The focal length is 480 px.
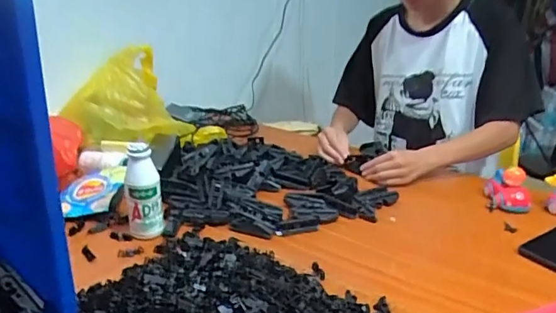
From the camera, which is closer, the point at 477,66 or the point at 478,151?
the point at 478,151

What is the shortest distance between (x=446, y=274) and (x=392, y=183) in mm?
299

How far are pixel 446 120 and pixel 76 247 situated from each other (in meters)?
0.889

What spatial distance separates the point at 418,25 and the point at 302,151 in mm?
481

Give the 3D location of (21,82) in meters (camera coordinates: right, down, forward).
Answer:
(-0.225, -0.065, 0.419)

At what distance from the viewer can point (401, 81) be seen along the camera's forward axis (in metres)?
1.315

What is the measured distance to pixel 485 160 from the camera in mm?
1096

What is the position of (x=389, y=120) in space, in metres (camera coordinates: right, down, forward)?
(0.303, -0.098, 1.295)

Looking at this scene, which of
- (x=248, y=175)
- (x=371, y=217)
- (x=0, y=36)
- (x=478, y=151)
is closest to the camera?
(x=0, y=36)

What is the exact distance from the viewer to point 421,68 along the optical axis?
131.5cm

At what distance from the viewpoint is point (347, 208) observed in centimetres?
83.3

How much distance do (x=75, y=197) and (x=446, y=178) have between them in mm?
737

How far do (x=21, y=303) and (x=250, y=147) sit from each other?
0.568m

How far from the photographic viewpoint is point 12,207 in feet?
1.588

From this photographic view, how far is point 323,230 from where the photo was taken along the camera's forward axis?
779mm

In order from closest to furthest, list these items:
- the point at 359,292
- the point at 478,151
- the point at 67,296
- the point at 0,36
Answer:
1. the point at 0,36
2. the point at 67,296
3. the point at 359,292
4. the point at 478,151

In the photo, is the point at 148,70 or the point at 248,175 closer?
the point at 248,175

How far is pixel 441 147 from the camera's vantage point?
3.358 feet

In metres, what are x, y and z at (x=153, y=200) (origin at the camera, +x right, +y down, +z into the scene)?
(-0.189, 0.067, 0.723)

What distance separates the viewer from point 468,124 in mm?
1142

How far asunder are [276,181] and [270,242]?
212 millimetres

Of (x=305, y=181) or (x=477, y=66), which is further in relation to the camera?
(x=477, y=66)

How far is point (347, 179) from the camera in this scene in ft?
2.981
